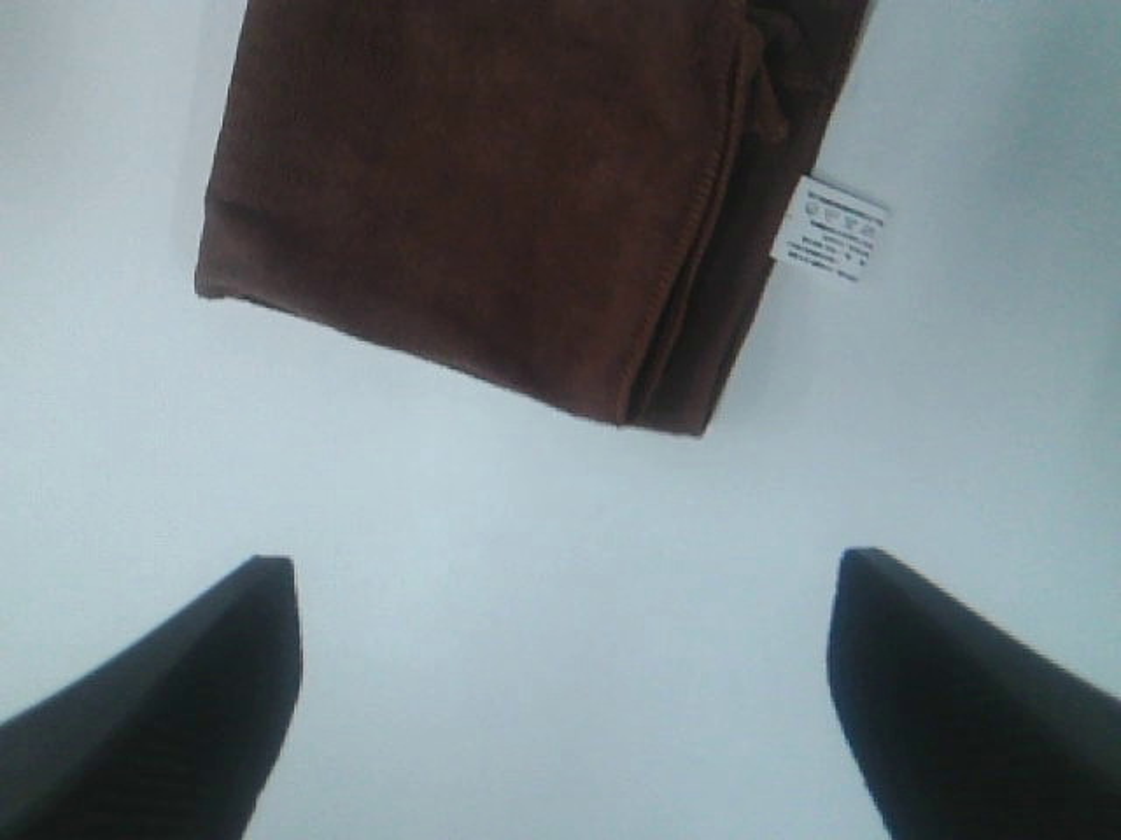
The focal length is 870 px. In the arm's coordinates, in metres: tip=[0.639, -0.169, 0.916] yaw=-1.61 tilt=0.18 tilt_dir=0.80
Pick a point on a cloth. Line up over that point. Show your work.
Cloth: pixel (522, 193)
Going straight down, the gripper lands at: (617, 371)
Offset right in the image ≈ -0.030 m
Offset up in the image ≈ 0.054 m
Image right, in the arm's axes = (cos(yaw), sin(yaw)) = (cos(-1.61), sin(-1.61)) = (-0.039, -0.999)
Image up, in the arm's axes = (-sin(yaw), cos(yaw)) = (0.999, -0.039)
Move = offset right × image right + offset up × image up = -0.030 × (-0.039, -0.999) + 0.054 × (0.999, -0.039) = (0.055, 0.028) m
Goal = tip + move = (0.639, -0.169) + (0.055, 0.028) = (0.694, -0.141) m
Length of the move = √(0.055² + 0.028²) = 0.062 m
Already lined up (within 0.02 m)? 0.062 ≥ 0.02, so no
